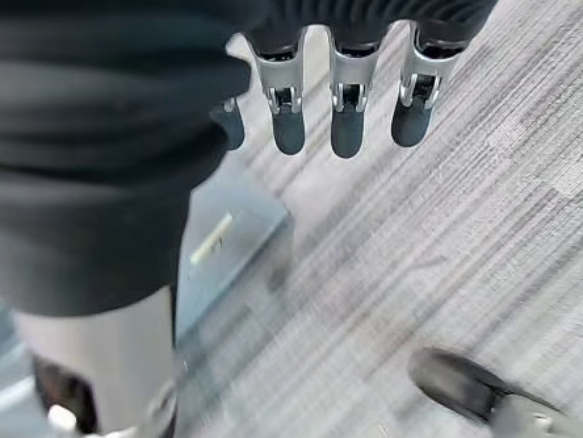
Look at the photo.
distance from camera to the surface at (x=519, y=391)? Measure in mm. Return JSON.

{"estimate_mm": 505}

is the camera less than 160 mm away from the surface at (x=139, y=350)
Return JSON.

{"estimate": true}

How far is the surface at (x=272, y=333) from me, looking through this camera? Measure in mm. Return JSON.

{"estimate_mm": 645}

Give the 3D distance separating the surface at (x=477, y=192) and the surface at (x=272, y=333). Measure in mm. Return JSON.

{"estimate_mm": 368}

